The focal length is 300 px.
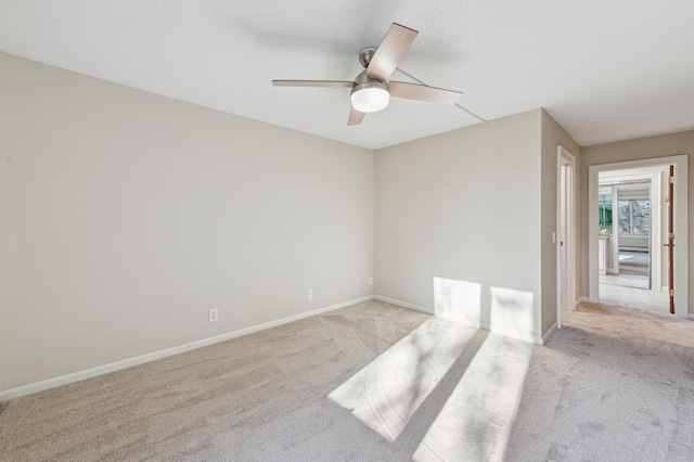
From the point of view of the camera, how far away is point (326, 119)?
3.41 metres

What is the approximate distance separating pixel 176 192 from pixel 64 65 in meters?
1.19

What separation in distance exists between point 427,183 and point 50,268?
397cm

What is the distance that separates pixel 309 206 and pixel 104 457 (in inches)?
116

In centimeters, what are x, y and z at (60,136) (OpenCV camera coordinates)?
(-224, -74, 231)

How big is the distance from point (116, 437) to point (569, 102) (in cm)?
451

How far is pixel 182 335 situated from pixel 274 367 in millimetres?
1046

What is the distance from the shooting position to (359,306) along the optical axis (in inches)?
175

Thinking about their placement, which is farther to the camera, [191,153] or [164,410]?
[191,153]

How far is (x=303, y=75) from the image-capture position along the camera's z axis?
2379 millimetres

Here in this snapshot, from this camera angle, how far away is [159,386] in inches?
90.8

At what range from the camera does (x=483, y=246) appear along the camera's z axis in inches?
139

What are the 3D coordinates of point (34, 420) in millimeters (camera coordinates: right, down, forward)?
(-2023, 1224, 1912)

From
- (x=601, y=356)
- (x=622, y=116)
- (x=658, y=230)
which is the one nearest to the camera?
(x=601, y=356)

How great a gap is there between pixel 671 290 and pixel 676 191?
1.35 m

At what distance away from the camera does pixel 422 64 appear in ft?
7.20

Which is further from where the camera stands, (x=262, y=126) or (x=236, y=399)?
(x=262, y=126)

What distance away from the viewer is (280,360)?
2.74 m

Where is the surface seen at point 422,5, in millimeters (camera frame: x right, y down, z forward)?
(413, -1233, 1620)

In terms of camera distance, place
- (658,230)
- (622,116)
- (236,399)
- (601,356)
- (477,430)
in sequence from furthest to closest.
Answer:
(658,230), (622,116), (601,356), (236,399), (477,430)

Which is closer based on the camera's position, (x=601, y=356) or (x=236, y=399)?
(x=236, y=399)

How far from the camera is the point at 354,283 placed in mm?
4586

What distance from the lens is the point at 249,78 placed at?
8.04ft
